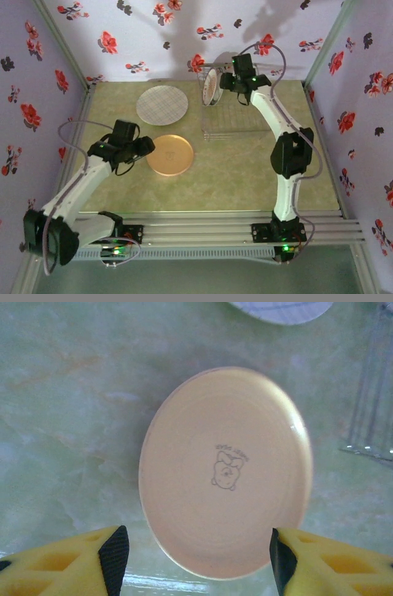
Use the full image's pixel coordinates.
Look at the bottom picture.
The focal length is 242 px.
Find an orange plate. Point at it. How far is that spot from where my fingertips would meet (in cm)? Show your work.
Where the fingertips would meet: pixel (199, 523), depth: about 9.5 cm
Orange plate: pixel (225, 470), depth: about 25.9 cm
Ahead = object depth - fingertip depth = 25.9 - 9.5 = 16.4 cm
Right of the fingertips: about 3.0 cm
Down from the fingertips: about -0.6 cm
Distance = sqrt(ahead^2 + right^2 + down^2) = sqrt(16.4^2 + 3.0^2 + (-0.6)^2) = 16.7 cm
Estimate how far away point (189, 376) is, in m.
0.247
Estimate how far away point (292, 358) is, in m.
0.300
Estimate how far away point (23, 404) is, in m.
0.191
